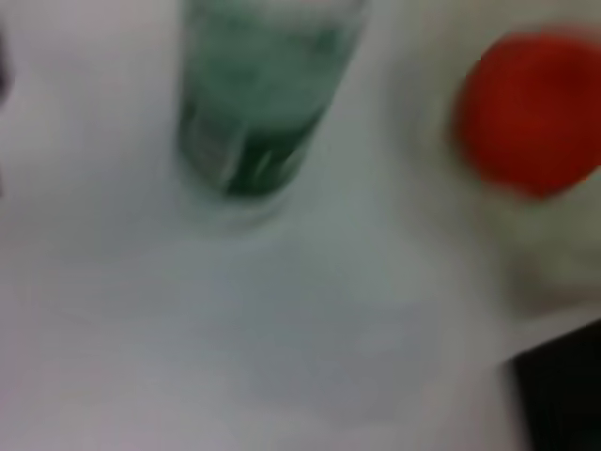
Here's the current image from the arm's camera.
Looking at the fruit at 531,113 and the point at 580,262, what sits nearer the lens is the fruit at 531,113.
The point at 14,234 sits 25.6 cm from the camera.
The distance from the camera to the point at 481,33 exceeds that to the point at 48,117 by 7.5 cm.
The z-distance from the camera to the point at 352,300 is 28.8 cm.
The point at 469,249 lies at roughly 31.8 cm from the camera.
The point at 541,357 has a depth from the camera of 24.1 cm.
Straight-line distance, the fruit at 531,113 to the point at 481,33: 9.7 cm.
